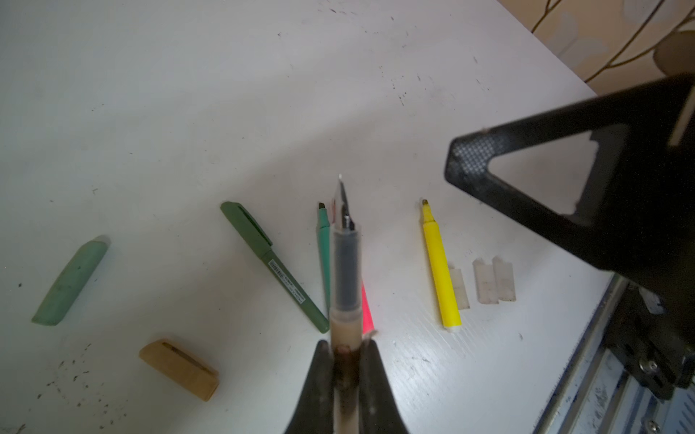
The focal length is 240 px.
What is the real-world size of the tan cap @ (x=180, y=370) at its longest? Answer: About 5.7 cm.
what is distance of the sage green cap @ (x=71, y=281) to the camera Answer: About 17.3 cm.
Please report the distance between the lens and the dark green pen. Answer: About 20.4 cm.
